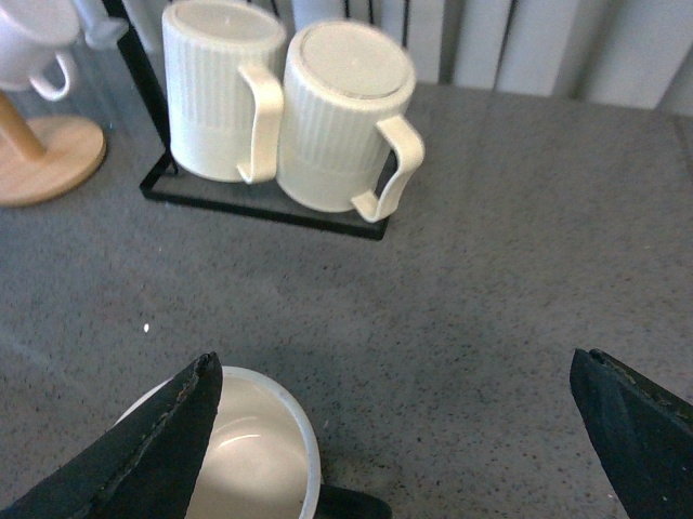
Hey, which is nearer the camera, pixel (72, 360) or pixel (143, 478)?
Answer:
Pixel (143, 478), it seems.
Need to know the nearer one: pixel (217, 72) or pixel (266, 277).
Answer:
Going with pixel (217, 72).
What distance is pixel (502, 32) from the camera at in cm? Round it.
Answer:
It's about 45 centimeters away.
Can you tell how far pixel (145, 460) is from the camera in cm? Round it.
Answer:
Looks like 7 centimeters.
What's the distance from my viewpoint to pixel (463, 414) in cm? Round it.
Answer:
It's about 27 centimeters away.
